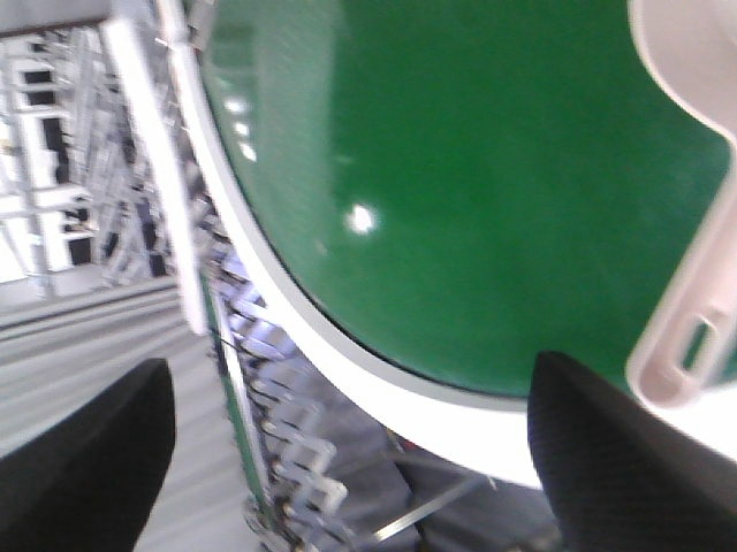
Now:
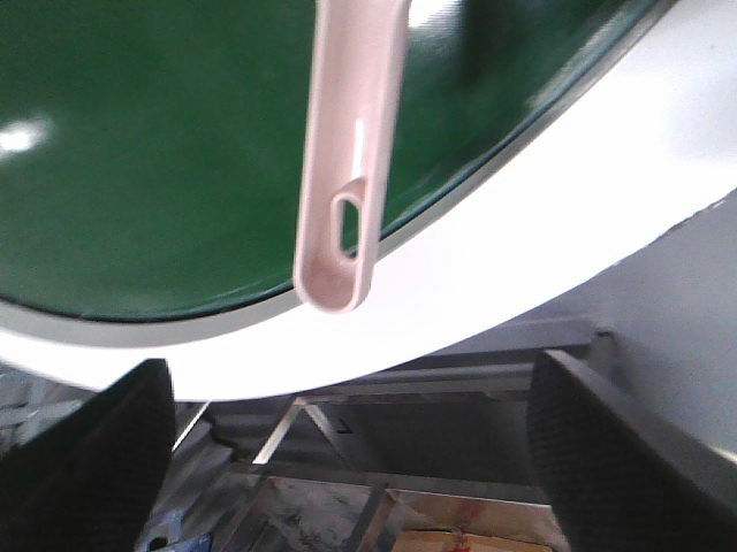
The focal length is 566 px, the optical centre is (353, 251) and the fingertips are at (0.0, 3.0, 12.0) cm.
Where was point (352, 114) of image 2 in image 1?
[731, 265]
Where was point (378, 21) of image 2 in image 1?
out of view
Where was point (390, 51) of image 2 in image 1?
out of view
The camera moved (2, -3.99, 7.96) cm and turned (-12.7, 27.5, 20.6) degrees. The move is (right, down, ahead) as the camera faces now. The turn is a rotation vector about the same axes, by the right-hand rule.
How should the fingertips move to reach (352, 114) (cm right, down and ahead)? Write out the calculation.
Same point in image 1: (731, 265)
Lens distortion: too large to triangulate
Depth ≈ 20.3 cm
Right of the camera = (x - centre x) * depth / focal length = (352 - 353) * 20.3 / 566 = 0.0 cm
Down from the camera = (y - centre y) * depth / focal length = (114 - 251) * 20.3 / 566 = -4.9 cm
Offset = (right, down, depth) - fingertips = (0.0, -4.9, 20.3) - (0.0, 3.0, 12.0) = (0.0, -7.9, 8.3) cm
Would closing now pinch that exact spot? no
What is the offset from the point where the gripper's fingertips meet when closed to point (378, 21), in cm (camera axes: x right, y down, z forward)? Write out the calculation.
Same point in image 1: out of view, so can't triangulate
Depth ≈ 18.8 cm
Right of the camera = (x - centre x) * depth / focal length = (378 - 353) * 18.8 / 566 = 0.8 cm
Down from the camera = (y - centre y) * depth / focal length = (21 - 251) * 18.8 / 566 = -7.6 cm
Offset = (right, down, depth) - fingertips = (0.8, -7.6, 18.8) - (0.0, 3.0, 12.0) = (0.8, -10.6, 6.8) cm
Would closing now pinch that exact spot? no
